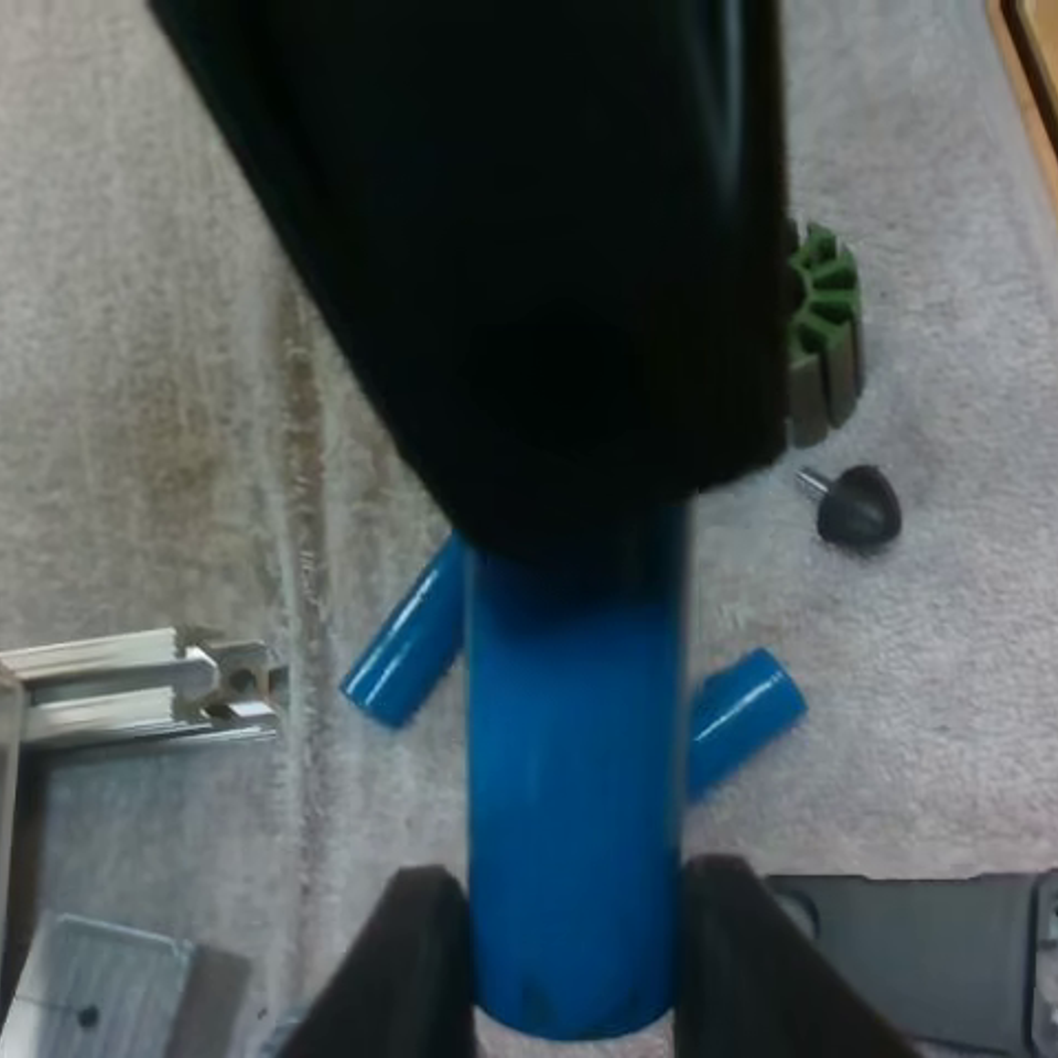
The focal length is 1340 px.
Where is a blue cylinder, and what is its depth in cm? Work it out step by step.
Pixel: (578, 640)
Edge pixels: (470, 774), (682, 774)
Span in the image = 682 - 470 = 212 px
True span ≈ 1.4 cm
Depth = focal length * true span / span in the image = 1340 * 1.4 / 212 = 8.8 cm
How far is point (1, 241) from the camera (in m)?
0.426
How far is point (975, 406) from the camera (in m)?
0.322
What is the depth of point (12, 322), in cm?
41.1
